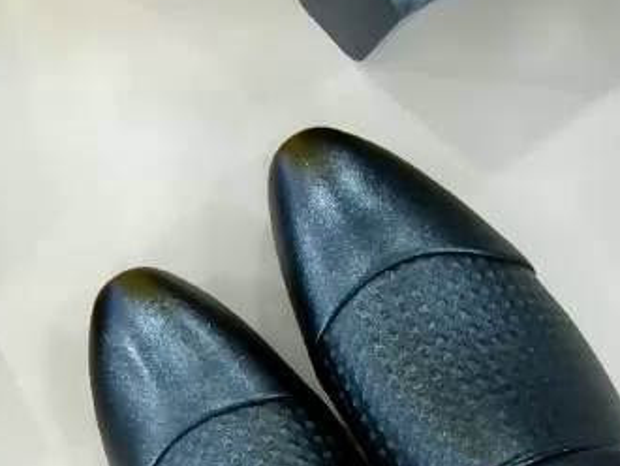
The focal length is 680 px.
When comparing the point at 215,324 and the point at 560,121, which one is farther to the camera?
the point at 560,121

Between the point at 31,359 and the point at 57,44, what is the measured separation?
145 millimetres

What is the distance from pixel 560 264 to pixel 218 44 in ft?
0.559

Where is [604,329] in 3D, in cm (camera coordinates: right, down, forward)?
(11.7, 3.6, 25.1)

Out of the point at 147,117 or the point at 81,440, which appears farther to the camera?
the point at 147,117

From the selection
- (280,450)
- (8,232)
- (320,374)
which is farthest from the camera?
(8,232)

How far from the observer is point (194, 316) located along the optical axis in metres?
0.225

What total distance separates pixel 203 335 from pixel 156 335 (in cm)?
1.6

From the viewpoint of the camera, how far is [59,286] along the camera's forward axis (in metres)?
0.266

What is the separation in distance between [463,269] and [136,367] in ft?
0.365

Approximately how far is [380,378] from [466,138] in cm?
11.9

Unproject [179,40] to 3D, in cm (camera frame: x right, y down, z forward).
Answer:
(-5.7, -8.6, 29.1)

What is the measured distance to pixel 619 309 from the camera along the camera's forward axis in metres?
0.253

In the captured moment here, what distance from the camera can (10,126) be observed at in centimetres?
28.6

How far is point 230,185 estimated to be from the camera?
0.273 m

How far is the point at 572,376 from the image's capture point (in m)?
0.193

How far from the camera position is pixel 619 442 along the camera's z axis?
0.587ft

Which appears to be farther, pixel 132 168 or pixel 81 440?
pixel 132 168

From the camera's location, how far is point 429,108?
277mm

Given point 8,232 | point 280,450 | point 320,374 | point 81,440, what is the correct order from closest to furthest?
point 280,450 → point 320,374 → point 81,440 → point 8,232

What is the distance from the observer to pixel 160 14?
295 mm

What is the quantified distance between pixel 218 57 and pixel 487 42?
116 millimetres

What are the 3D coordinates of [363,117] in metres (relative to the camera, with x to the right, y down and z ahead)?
(0.022, -0.048, 0.277)
